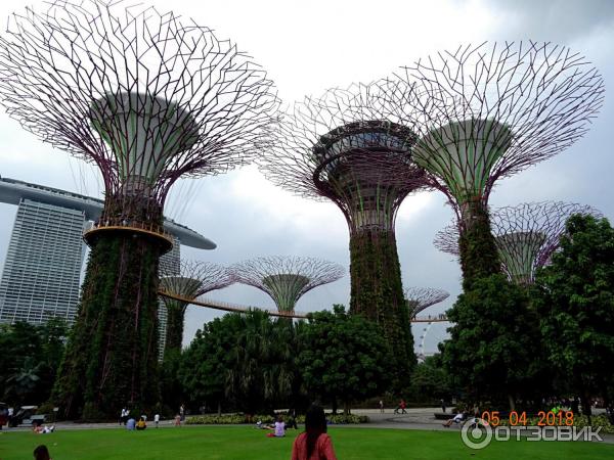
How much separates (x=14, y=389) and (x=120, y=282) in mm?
11814

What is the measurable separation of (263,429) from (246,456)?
8.36 meters

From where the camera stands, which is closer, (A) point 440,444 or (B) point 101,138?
(A) point 440,444

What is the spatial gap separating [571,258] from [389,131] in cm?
2107

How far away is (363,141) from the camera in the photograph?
39.4 m

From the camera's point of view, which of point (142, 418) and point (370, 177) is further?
point (370, 177)

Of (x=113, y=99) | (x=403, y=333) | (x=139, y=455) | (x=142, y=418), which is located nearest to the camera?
(x=139, y=455)

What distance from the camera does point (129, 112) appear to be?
27.0 m

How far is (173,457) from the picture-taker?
1060cm

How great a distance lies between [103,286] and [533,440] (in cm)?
2372

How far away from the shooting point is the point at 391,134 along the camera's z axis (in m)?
35.7

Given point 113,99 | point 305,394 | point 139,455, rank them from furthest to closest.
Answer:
point 113,99 → point 305,394 → point 139,455

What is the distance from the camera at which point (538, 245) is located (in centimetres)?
4428

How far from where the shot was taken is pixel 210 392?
2419 centimetres

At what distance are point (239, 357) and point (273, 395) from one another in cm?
271

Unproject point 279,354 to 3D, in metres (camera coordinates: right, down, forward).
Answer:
(-1.49, 6.83, 24.55)

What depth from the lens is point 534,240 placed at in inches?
1748

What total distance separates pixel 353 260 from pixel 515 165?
61.4ft

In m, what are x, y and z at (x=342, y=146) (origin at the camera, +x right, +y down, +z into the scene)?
(3.17, -7.50, 40.16)

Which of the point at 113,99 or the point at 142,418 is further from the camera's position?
the point at 113,99

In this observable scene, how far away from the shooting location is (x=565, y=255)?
1662 cm

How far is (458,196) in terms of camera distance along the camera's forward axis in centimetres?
2572

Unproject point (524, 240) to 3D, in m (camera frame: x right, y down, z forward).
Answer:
(21.88, 1.08, 44.94)
